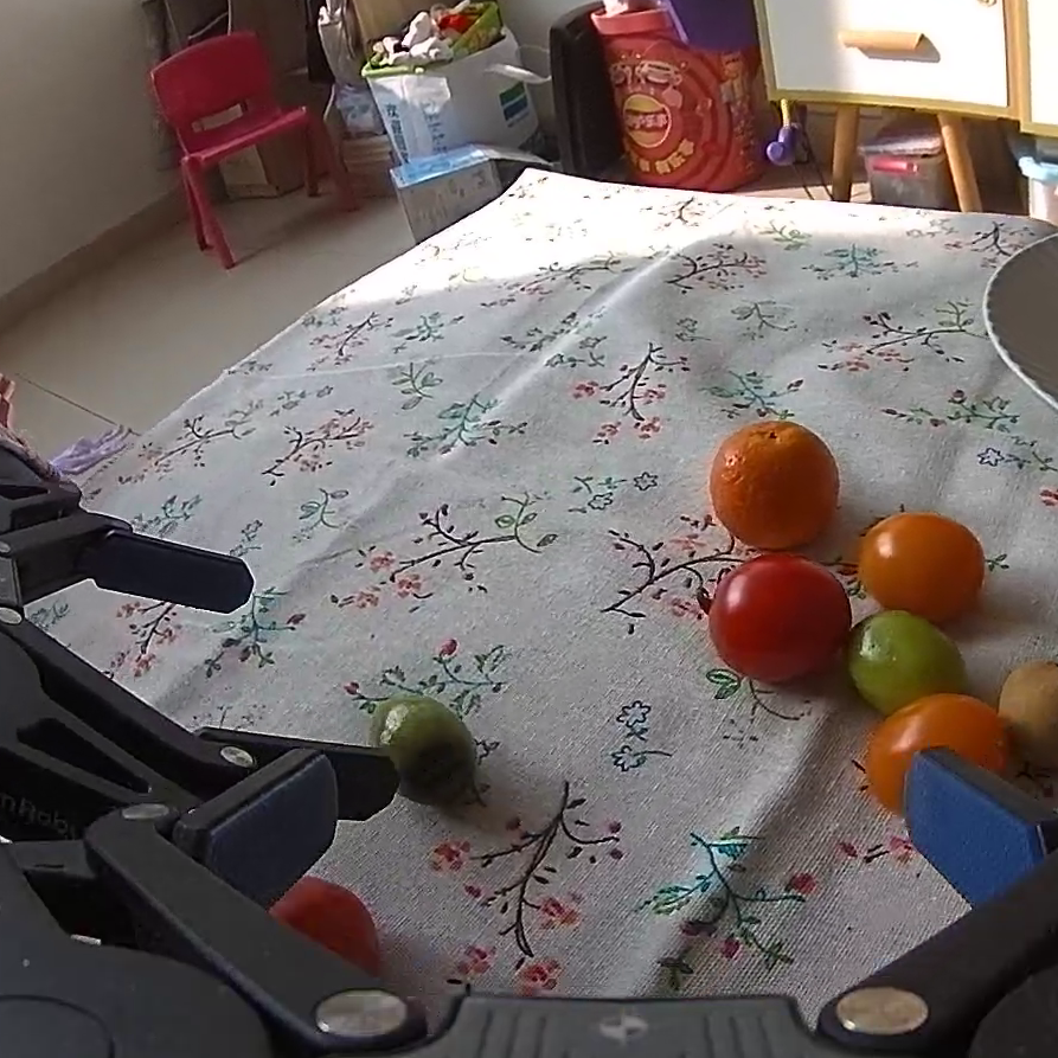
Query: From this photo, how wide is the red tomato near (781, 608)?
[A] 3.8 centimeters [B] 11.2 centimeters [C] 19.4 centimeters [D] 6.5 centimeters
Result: A
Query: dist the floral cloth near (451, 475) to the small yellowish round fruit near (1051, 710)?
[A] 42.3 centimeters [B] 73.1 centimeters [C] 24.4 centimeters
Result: C
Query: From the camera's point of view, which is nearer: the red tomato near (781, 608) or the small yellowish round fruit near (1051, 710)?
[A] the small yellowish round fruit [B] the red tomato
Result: A
